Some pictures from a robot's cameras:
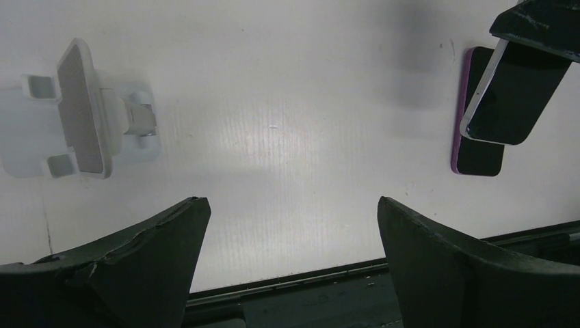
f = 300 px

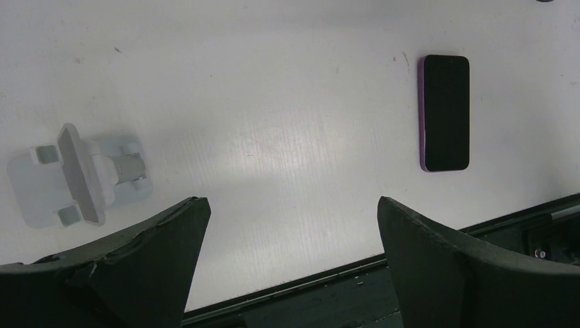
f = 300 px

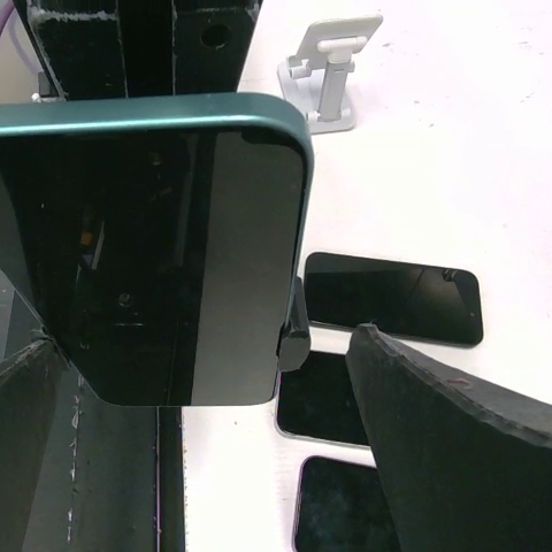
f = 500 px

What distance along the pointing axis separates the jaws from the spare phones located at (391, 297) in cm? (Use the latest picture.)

I'd say 17.9 centimeters.

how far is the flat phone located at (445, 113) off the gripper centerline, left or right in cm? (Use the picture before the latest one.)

About 19.4 centimeters right, I think.

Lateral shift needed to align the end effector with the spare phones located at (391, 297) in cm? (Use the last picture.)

Maybe 16.0 centimeters right.

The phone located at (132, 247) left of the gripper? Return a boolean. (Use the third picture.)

True

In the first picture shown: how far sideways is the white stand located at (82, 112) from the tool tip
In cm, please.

10.4 centimeters left, roughly.

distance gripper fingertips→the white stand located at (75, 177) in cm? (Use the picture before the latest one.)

My estimate: 14.7 centimeters.

